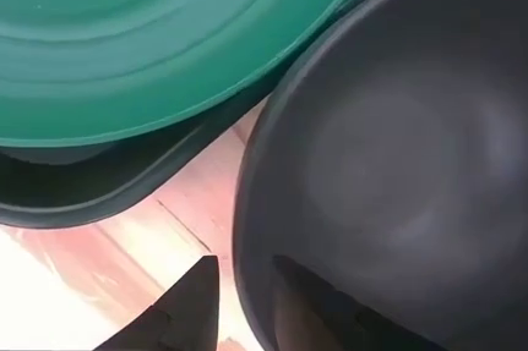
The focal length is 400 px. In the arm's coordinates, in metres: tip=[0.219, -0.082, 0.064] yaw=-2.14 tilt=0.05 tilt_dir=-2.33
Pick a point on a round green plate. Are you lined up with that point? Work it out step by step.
Round green plate: pixel (11, 62)
Going straight down, the gripper lands at: (233, 224)
Error right in the picture: about -0.081 m
Error up in the picture: about 0.052 m
Picture right, in the arm's axes = (cos(yaw), sin(yaw)) = (cos(-2.14), sin(-2.14)) = (-0.539, -0.842)
Picture up, in the arm's axes = (-sin(yaw), cos(yaw)) = (0.842, -0.539)
Move = error right * picture right + error up * picture up = -0.081 * (-0.539, -0.842) + 0.052 * (0.842, -0.539) = (0.087, 0.040) m
Goal = tip + move = (0.219, -0.082) + (0.087, 0.040) = (0.306, -0.042) m
Length of the move = sqrt(0.087^2 + 0.040^2) = 0.096 m
Lined up (within 0.02 m)? 0.096 >= 0.02, so no
